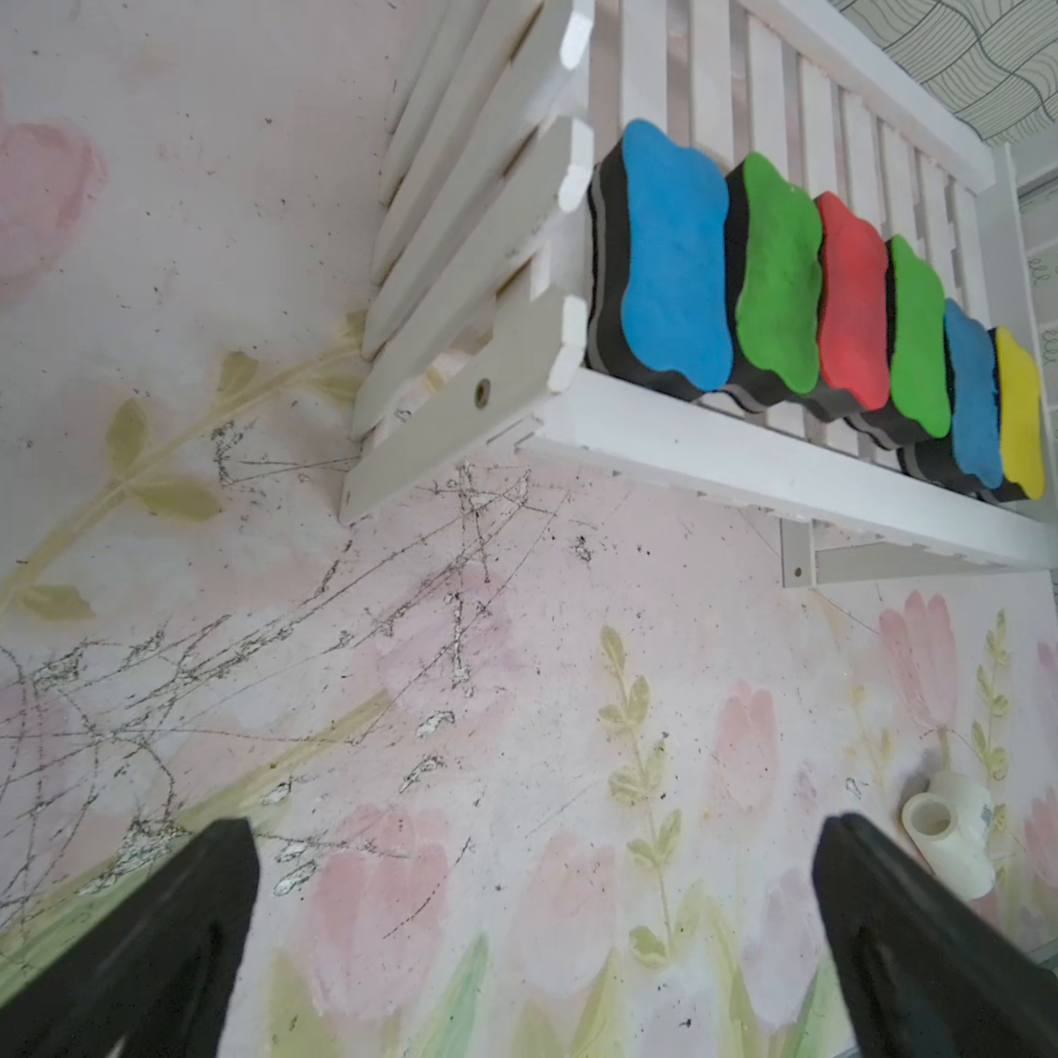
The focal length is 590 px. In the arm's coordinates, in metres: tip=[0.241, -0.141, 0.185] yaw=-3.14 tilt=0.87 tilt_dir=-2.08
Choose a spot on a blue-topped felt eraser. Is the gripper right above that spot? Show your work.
Blue-topped felt eraser: at (656, 192)
Where the gripper would land: (324, 753)
Gap right in the picture ≈ 0.044 m
Gap up in the picture ≈ 0.146 m
Picture right, in the arm's axes = (cos(yaw), sin(yaw)) = (cos(-3.14), sin(-3.14)) = (-1.000, -0.002)
Picture up, in the arm's axes = (-sin(yaw), cos(yaw)) = (0.002, -1.000)
Move = gap right × picture right + gap up × picture up = 0.044 × (-1.000, -0.002) + 0.146 × (0.002, -1.000) = (-0.044, -0.146) m
Target = tip + move = (0.241, -0.141) + (-0.044, -0.146) = (0.197, -0.287) m
Distance to move = √((-0.044)² + (-0.146)²) = 0.152 m
Lined up (within 0.02 m)? 0.152 ≥ 0.02, so no
